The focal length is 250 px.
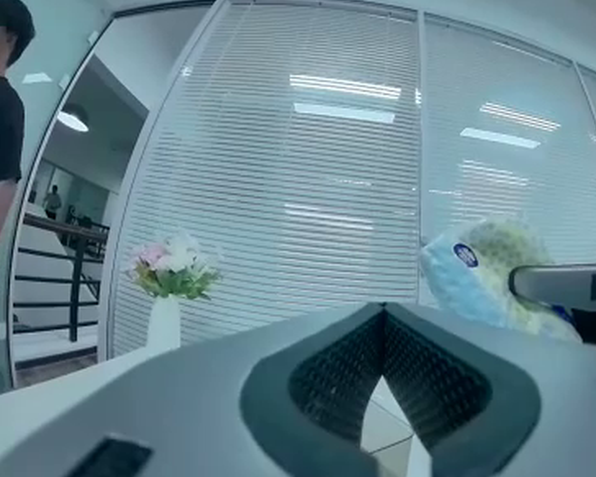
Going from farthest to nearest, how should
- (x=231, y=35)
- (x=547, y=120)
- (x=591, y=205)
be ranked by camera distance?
(x=231, y=35)
(x=547, y=120)
(x=591, y=205)

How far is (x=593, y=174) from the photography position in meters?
0.597

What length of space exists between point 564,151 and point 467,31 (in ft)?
2.746

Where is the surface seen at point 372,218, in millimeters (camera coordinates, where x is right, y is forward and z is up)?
(245, 801, 62)

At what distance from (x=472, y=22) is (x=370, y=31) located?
1.960ft

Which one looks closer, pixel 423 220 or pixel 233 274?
pixel 423 220

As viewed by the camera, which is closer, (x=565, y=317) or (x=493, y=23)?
(x=565, y=317)

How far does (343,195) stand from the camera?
830mm

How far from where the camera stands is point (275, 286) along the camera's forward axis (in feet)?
2.747

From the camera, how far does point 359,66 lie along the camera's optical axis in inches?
34.92

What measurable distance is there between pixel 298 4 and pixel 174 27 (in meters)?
0.803

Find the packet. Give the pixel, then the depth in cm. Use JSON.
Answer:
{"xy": [488, 269], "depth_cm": 15.5}

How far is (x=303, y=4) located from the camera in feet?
3.225

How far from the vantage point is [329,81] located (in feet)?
2.955

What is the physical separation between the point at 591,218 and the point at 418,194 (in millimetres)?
873

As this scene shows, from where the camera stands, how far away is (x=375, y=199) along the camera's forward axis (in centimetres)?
80.7

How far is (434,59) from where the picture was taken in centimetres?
82.0

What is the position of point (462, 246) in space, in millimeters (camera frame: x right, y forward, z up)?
(126, 165, -11)
